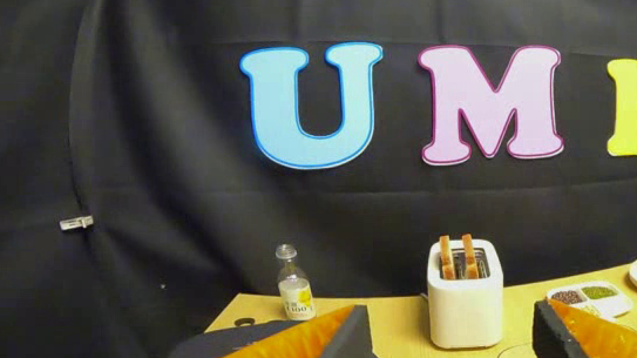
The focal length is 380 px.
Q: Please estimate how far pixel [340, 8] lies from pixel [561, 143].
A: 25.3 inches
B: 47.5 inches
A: A
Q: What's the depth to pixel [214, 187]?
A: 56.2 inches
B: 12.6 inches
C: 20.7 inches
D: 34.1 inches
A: D
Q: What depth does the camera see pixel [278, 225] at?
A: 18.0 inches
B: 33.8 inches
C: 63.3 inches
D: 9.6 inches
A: B
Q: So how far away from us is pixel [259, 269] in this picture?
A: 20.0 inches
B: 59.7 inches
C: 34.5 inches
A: C
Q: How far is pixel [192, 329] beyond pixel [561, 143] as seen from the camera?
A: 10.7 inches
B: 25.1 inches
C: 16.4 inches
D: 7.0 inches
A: D
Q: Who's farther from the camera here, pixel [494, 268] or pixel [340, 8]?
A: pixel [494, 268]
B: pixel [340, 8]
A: B
